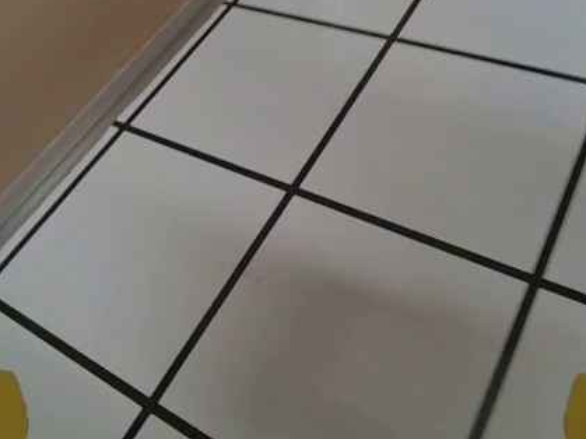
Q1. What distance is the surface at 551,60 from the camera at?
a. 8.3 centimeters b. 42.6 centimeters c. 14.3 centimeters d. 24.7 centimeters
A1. d. 24.7 centimeters

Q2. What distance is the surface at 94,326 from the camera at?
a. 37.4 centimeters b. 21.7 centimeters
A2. b. 21.7 centimeters

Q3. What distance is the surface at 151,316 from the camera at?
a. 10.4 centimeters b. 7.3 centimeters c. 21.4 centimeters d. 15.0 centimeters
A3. c. 21.4 centimeters

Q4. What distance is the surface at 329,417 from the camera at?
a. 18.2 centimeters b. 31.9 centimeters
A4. a. 18.2 centimeters

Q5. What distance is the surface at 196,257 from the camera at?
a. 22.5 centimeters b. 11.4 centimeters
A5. a. 22.5 centimeters

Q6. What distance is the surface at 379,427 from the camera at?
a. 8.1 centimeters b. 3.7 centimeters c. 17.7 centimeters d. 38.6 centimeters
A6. c. 17.7 centimeters

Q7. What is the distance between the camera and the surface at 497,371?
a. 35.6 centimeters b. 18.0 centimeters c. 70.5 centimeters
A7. b. 18.0 centimeters

